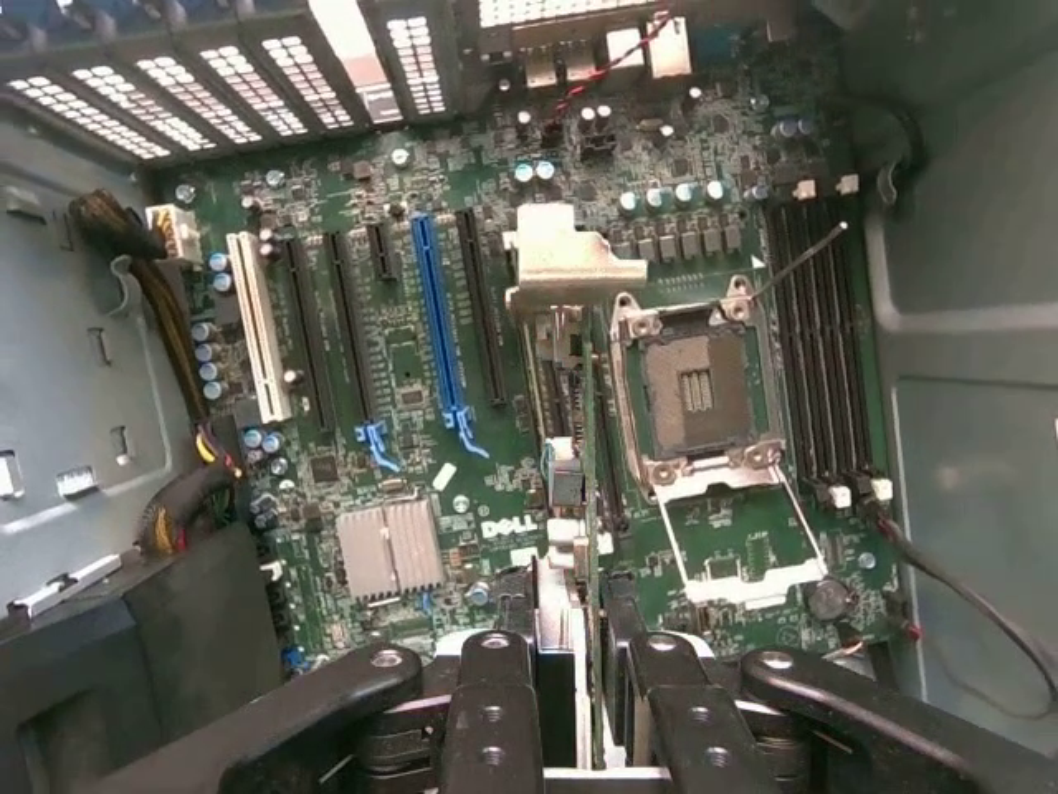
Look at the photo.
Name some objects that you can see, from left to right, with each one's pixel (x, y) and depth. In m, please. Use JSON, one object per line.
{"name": "black cable bundle", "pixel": [111, 229], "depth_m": 0.233}
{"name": "white expansion slot", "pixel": [250, 280], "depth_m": 0.288}
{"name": "black memory slot", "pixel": [308, 315], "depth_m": 0.297}
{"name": "black memory slot", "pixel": [338, 248], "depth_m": 0.295}
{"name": "black expansion slot", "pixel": [382, 255], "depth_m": 0.294}
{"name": "blue expansion slot", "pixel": [457, 416], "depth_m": 0.298}
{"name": "black expansion slot", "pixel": [470, 240], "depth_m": 0.294}
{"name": "black memory slot", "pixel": [607, 465], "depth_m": 0.313}
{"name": "green computer motherboard", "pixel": [685, 179], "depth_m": 0.306}
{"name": "black expansion slot", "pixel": [820, 341], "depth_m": 0.313}
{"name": "black memory slot", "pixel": [842, 209], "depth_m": 0.310}
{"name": "black cable bundle", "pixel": [895, 177], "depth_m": 0.286}

